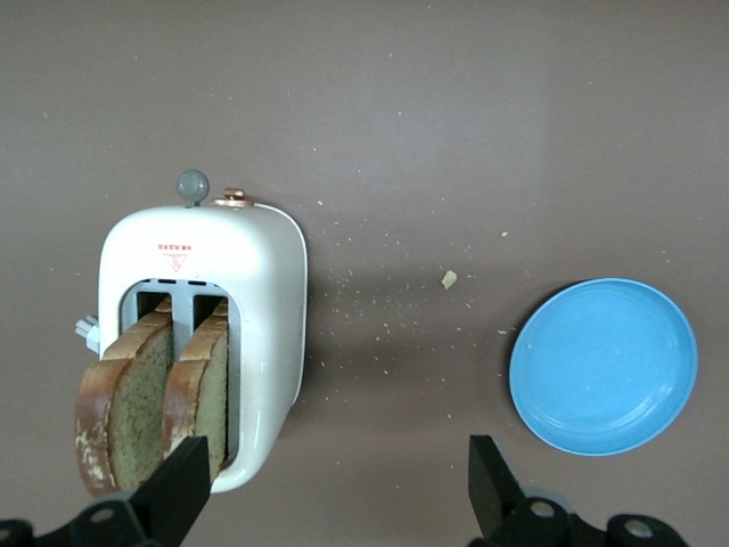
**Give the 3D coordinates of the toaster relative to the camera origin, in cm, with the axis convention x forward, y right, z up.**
30.9, -12.1, 1.8

